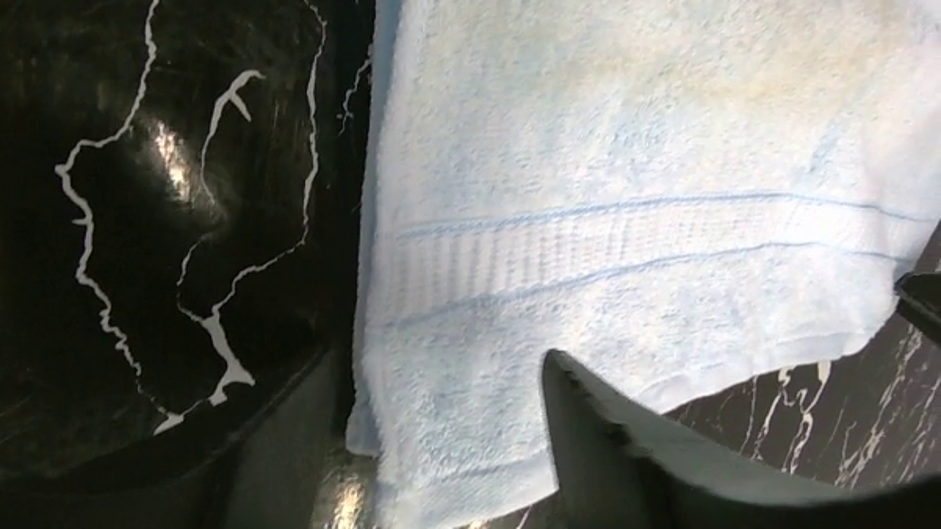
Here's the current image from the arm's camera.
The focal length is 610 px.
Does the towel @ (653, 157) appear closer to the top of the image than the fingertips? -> Yes.
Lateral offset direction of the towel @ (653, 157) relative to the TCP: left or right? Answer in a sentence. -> The lateral correction needed for the towel @ (653, 157) is to the right.
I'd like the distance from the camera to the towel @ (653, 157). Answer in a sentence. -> The z-distance from the camera to the towel @ (653, 157) is 0.180 m.
